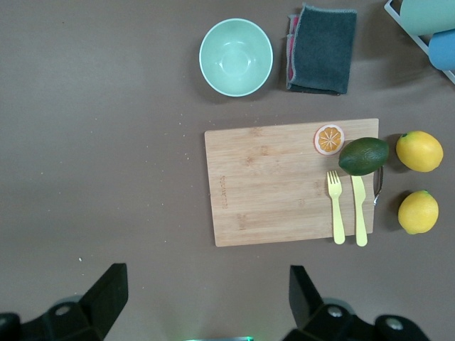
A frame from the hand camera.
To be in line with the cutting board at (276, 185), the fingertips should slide 10.8cm right.
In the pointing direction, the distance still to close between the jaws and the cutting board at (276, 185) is 37.9cm.
